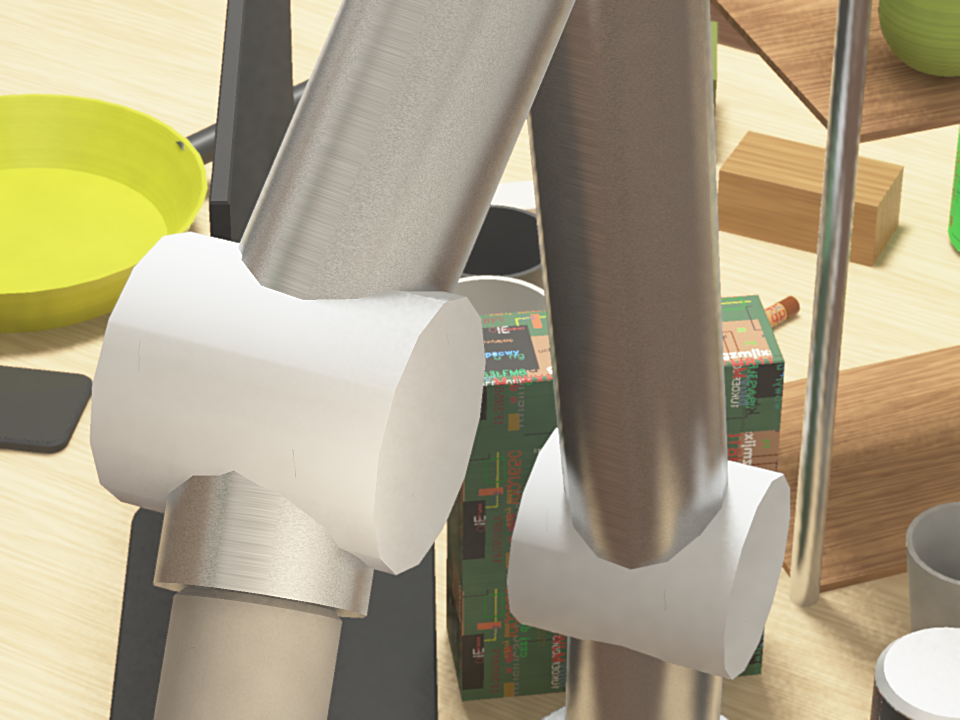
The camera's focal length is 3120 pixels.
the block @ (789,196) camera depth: 1.98 metres
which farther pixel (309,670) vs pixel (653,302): Pixel (653,302)
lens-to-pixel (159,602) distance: 1.69 metres
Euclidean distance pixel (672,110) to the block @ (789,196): 0.78 metres
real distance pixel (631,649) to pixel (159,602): 0.34 metres
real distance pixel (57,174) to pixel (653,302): 0.86 metres
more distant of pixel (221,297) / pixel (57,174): Pixel (57,174)
